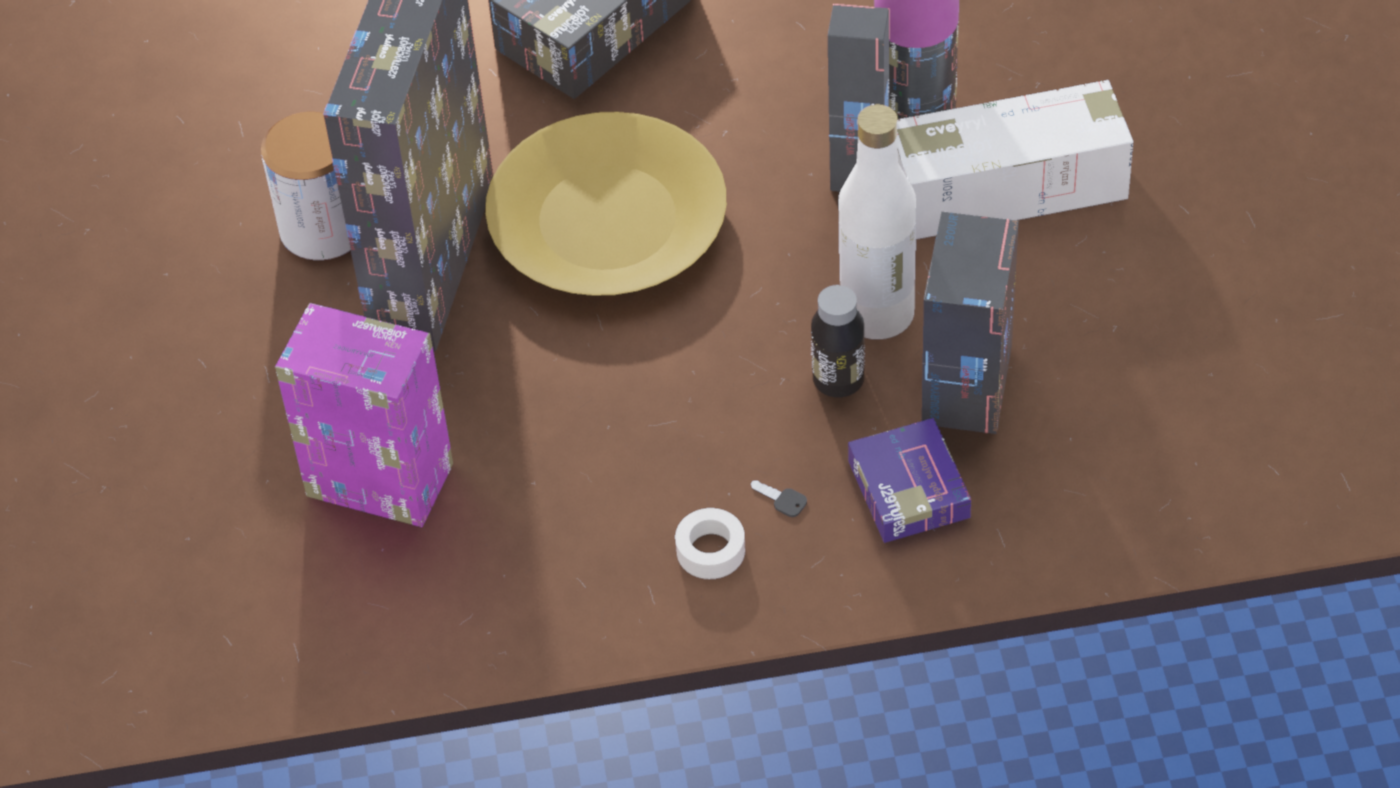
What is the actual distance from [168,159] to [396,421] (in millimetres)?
477

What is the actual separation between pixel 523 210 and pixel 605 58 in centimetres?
17.7

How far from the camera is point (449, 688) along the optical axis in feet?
7.881

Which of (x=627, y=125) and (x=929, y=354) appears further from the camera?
(x=627, y=125)

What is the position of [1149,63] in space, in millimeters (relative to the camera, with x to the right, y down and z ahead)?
(389, -286, 2759)

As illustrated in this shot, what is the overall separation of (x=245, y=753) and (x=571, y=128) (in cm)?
63.6

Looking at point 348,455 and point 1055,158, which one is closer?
point 348,455

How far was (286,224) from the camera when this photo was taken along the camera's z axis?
2.636 m

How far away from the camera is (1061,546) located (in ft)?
8.058

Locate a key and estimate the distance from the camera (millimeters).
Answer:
(783,499), 2491 millimeters

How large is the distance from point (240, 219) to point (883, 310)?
0.559 m

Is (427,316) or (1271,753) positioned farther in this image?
(1271,753)

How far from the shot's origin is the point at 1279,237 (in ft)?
8.641

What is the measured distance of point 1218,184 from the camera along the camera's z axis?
267.2 cm

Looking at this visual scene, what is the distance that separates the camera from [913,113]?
2.679 m

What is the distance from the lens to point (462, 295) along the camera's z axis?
8.644ft

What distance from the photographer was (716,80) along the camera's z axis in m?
2.769

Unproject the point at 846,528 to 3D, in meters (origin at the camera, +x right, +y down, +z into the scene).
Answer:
(0.114, 0.104, 2.475)
